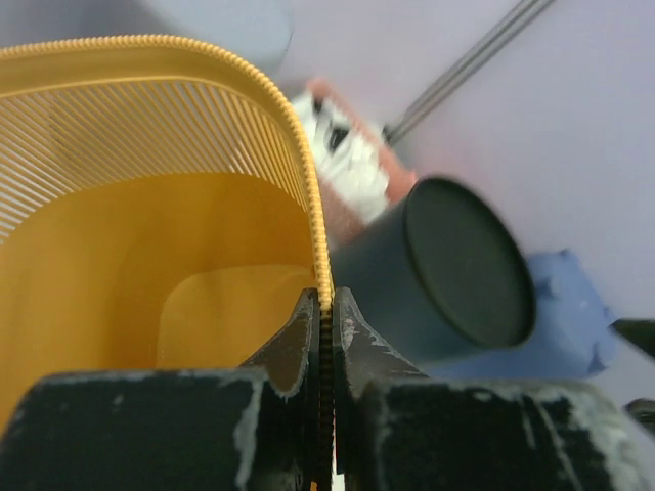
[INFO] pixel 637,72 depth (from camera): 646 mm
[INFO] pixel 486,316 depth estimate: 470 mm
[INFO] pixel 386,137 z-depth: 1038 mm
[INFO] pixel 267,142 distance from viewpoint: 185 mm
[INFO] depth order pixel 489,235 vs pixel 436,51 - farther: pixel 436,51
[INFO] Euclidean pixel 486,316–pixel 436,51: 592 mm
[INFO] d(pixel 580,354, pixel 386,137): 692 mm
